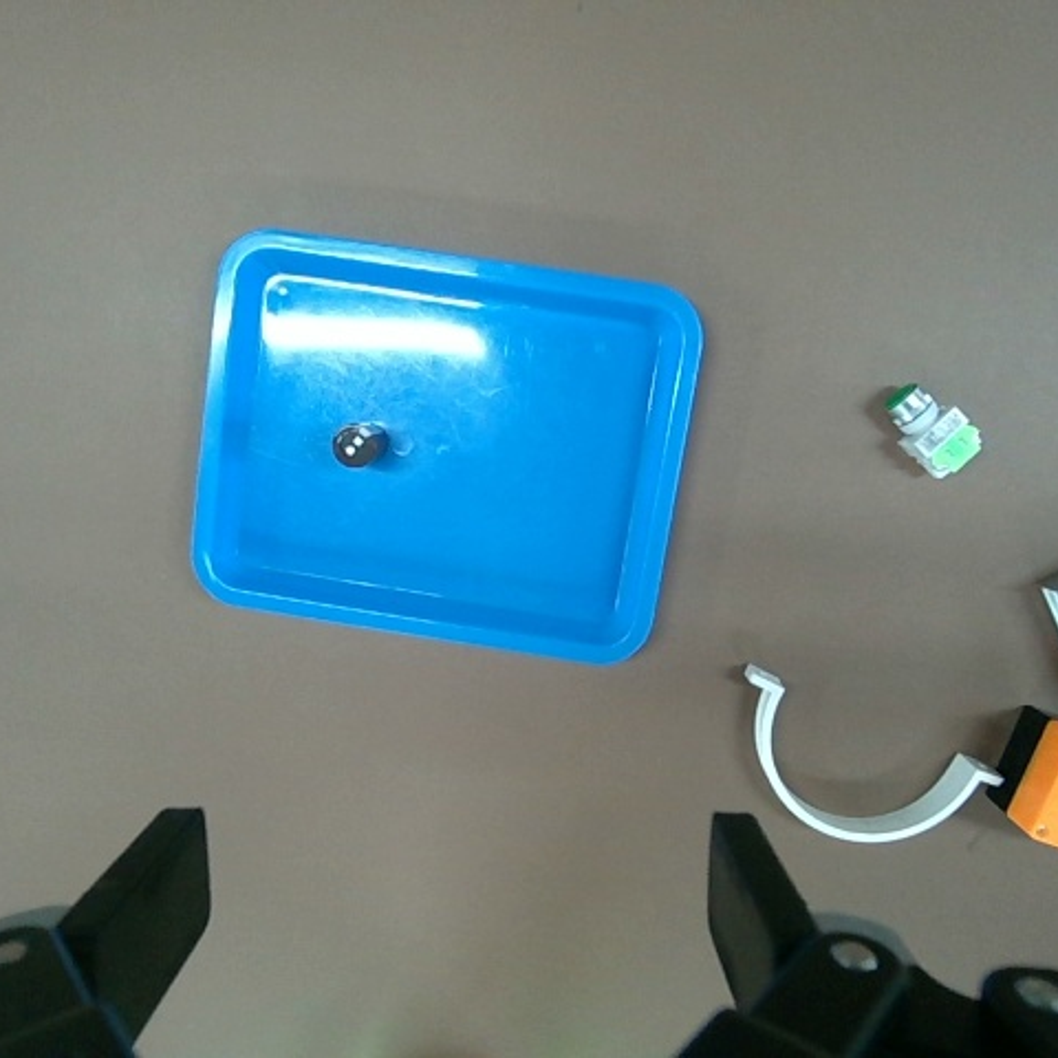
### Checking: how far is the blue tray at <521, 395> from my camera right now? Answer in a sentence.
The blue tray at <521, 395> is at a depth of 608 mm.

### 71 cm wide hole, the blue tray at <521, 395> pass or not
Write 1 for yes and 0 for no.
1

